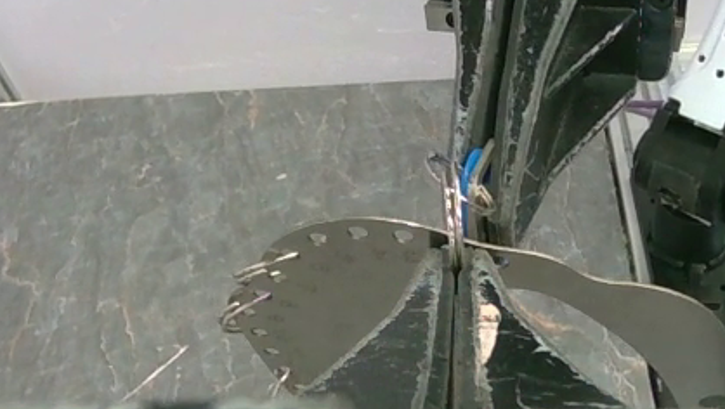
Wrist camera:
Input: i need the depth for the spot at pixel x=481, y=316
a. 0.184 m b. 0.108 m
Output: b
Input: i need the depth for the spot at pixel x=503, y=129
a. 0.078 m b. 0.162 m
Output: b
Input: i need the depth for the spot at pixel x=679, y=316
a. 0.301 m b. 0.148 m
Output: b
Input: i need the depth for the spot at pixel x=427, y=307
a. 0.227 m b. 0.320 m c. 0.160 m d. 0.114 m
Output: d
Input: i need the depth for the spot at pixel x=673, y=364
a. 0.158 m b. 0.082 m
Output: a
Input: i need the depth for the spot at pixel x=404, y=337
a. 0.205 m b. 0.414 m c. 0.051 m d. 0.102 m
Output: d
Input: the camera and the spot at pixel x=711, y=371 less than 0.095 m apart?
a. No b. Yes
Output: a
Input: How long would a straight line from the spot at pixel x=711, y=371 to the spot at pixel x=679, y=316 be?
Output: 0.021 m.
